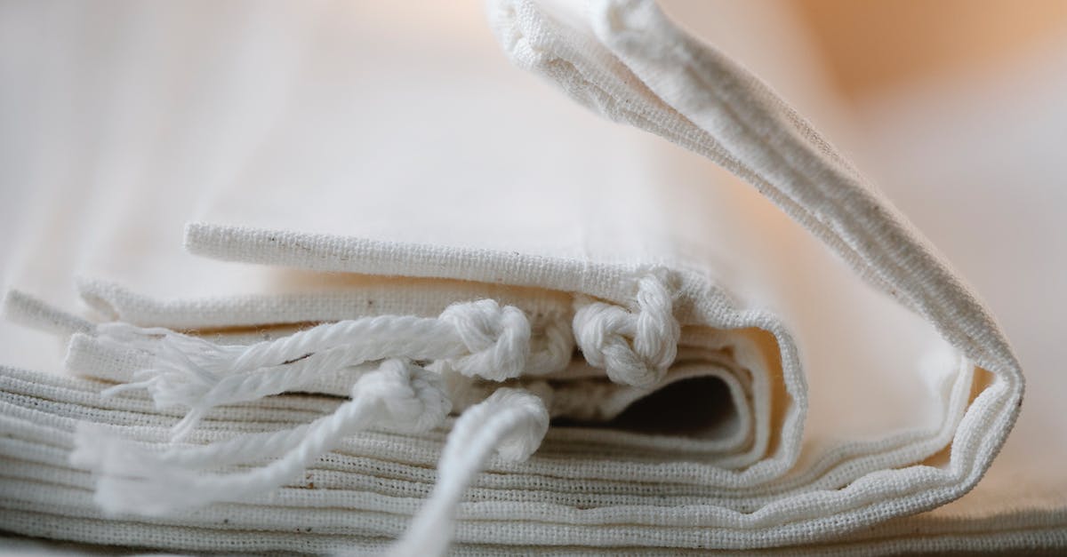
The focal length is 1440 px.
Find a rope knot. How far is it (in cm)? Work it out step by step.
Position in the image: (630, 333)
Edges: (586, 356), (673, 311)
Apparent size = sqrt((673 - 586)**2 + (356 - 311)**2) = 98 px
True size ~ 1.1 cm
Depth = focal length * true size / apparent size = 1440 * 1.1 / 98 = 16.2 cm
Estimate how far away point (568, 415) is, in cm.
17.6
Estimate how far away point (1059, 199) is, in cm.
21.0
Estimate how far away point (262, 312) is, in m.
0.166
